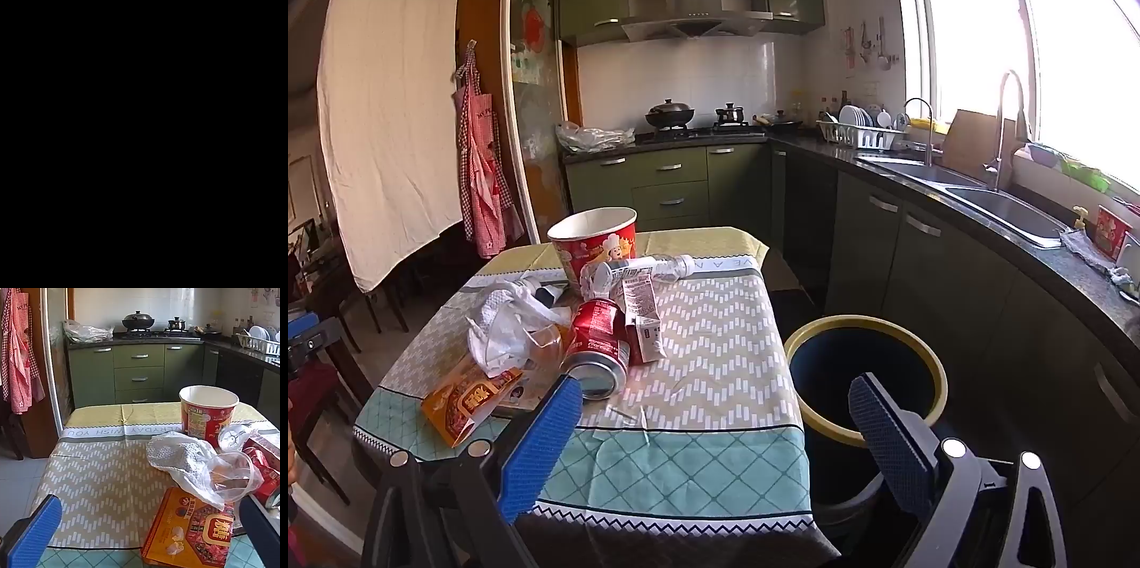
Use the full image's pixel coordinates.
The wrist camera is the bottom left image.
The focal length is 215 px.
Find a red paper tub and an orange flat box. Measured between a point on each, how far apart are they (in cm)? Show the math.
Red paper tub: at (207, 413), depth ≈ 41.1 cm
Orange flat box: at (188, 533), depth ≈ 25.1 cm
Offset across the image ≈ 18.1 cm
Depth offset = 41.1 - 25.1 = 16.0 cm
Distance = sqrt(offset across the image^2 + depth offset^2) = sqrt(18.1^2 + 16.0^2) = 24.2 cm
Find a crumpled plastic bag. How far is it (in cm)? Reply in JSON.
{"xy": [187, 463], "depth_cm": 30.5}
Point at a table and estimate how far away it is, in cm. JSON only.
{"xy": [95, 474], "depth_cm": 39.2}
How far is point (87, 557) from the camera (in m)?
0.25
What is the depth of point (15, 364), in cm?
106.6
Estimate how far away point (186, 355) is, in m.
1.93
